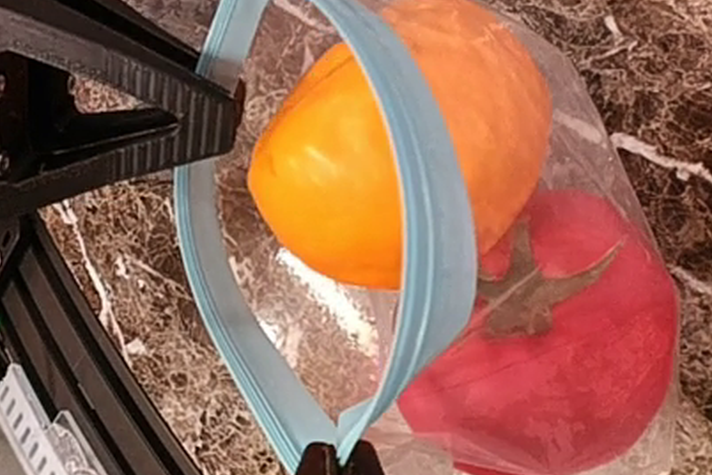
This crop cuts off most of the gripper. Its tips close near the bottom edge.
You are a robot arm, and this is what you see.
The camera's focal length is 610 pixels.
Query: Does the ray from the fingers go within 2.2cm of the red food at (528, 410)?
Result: Nope.
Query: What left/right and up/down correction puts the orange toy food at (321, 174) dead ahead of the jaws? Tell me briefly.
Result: Move the gripper 0.4cm left and 3.4cm up.
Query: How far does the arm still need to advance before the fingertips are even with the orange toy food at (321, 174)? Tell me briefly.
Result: It's 4.3cm.
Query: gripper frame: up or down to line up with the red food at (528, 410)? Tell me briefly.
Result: Shift down.
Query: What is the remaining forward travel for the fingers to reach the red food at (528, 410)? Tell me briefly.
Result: 3.2cm from the fingertips.
